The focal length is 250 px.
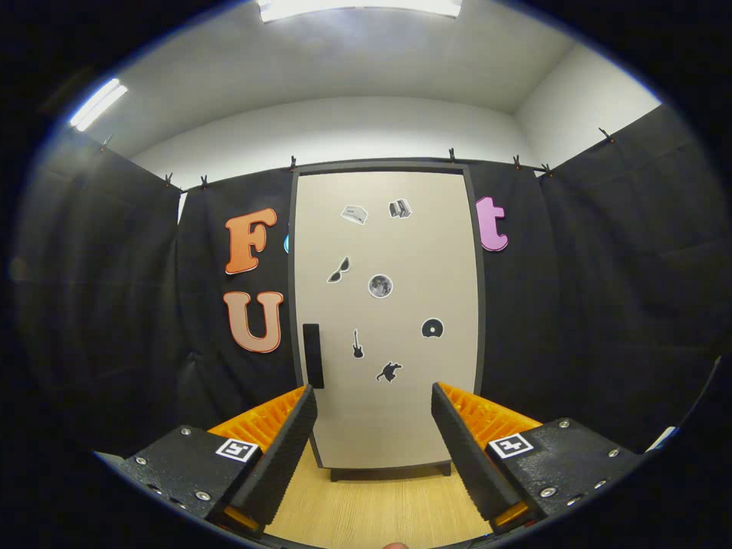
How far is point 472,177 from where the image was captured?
1035 mm

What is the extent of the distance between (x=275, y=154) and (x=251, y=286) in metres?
0.98

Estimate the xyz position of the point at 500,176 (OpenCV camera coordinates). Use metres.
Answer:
(0.661, -0.570, 1.027)

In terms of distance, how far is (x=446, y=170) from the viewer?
47.5 cm

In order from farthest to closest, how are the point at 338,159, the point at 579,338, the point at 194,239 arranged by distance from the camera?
the point at 338,159 > the point at 194,239 > the point at 579,338

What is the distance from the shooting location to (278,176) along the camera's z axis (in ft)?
3.53

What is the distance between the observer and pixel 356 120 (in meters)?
1.39

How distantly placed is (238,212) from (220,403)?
1.04m

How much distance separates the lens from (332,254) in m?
0.47

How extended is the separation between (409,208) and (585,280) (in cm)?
96.1

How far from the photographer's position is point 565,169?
844 millimetres

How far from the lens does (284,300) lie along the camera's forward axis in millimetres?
951

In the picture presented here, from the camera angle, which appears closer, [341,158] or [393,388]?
[393,388]

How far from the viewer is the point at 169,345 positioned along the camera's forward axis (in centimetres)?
80.4

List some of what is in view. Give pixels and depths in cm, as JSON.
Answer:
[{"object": "shoe cabinet", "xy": [385, 320], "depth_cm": 45.1}, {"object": "handle", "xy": [313, 355], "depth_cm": 43.8}]

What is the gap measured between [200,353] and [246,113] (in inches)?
76.74

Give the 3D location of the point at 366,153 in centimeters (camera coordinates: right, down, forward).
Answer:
(-0.4, -81.1, 130.4)

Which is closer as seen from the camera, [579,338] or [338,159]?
[579,338]
